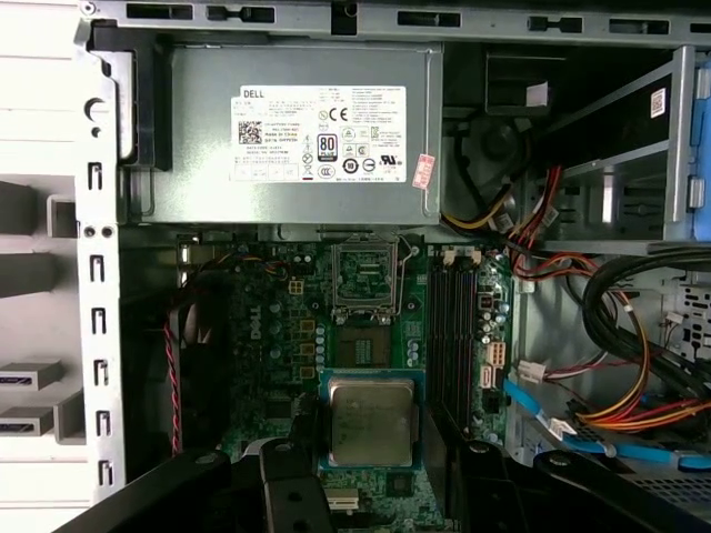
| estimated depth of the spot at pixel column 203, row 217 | 197 mm |
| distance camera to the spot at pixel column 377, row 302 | 343 mm |
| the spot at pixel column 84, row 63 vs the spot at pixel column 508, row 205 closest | the spot at pixel column 84, row 63 |
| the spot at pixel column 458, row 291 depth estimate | 342 mm |
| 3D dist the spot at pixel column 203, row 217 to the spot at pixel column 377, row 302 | 176 mm |
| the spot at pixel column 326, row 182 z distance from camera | 198 mm |
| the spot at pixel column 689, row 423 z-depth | 324 mm |
